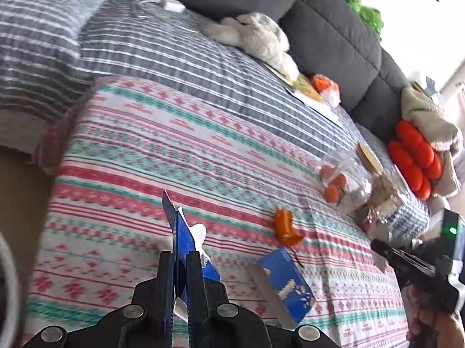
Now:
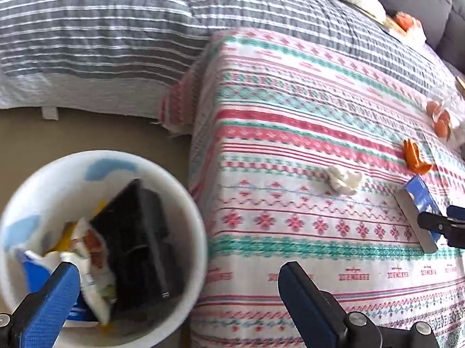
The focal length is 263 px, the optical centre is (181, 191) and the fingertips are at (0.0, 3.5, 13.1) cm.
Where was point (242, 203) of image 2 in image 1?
[55, 268]
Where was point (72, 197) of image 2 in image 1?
out of view
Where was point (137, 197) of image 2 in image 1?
out of view
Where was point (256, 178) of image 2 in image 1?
[75, 244]
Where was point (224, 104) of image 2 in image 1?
[68, 160]
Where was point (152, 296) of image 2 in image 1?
out of view
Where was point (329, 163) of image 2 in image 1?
[167, 232]
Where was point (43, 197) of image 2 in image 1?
out of view
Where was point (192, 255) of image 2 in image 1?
[6, 309]
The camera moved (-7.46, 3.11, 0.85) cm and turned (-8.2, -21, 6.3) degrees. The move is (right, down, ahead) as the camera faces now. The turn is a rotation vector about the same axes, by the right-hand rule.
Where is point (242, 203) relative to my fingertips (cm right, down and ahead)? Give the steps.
Match in image 1: (55, 268)
Lens distortion: too large to triangulate
Estimated depth ≈ 22.3 cm
Right of the camera = (x - centre x) · depth / focal length = (242 - 181) · 22.3 / 263 = 5.2 cm
Down from the camera = (y - centre y) · depth / focal length = (203 - 191) · 22.3 / 263 = 1.0 cm
From the fingertips = (right, down, depth) - fingertips = (5.2, 1.0, 22.3) - (0.0, 3.5, 13.1) = (5.2, -2.5, 9.2) cm
Is that point where the fingertips would close? no
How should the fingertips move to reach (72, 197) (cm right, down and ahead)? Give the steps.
Match in image 1: out of view, so can't triangulate
Estimated depth ≈ 26.9 cm
Right of the camera ≈ -11.9 cm
Down from the camera ≈ 0.6 cm
From the fingertips = (right, down, depth) - fingertips = (-11.9, 0.6, 26.9) - (0.0, 3.5, 13.1) = (-11.9, -2.9, 13.8) cm
Is that point where the fingertips would close? no
